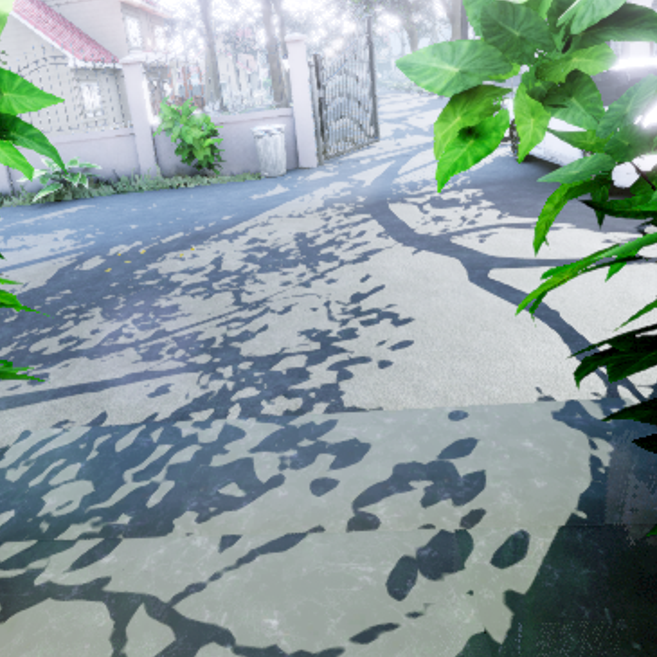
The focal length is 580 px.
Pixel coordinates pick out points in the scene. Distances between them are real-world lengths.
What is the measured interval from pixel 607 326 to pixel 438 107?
822 inches

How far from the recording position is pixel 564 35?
66.3 inches

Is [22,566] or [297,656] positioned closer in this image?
[297,656]

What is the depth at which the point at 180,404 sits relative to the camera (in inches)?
135

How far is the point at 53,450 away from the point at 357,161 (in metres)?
9.84

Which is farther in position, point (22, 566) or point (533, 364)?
point (533, 364)

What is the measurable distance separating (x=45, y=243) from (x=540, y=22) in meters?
7.40

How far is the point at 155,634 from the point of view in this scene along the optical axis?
5.48 ft

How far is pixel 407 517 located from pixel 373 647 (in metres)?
0.72

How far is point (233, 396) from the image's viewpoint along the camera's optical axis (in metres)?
3.47

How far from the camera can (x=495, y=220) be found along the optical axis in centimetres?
650

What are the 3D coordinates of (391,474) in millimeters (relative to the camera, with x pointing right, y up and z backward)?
(243, -577, -2539)

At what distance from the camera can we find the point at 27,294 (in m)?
5.54

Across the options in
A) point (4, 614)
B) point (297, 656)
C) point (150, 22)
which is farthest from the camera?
point (150, 22)

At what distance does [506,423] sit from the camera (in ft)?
9.23

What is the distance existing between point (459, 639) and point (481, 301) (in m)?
3.13

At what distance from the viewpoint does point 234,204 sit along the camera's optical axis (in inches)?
344

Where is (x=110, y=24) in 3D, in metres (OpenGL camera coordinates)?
(-10.33, 14.50, -24.64)

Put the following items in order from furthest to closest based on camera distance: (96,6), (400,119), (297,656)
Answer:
1. (96,6)
2. (400,119)
3. (297,656)

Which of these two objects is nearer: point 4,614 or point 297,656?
point 297,656

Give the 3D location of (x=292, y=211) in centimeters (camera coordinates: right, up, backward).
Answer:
(-52, 166, -787)

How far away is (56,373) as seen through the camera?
3.90m

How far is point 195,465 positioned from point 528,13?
2178 millimetres
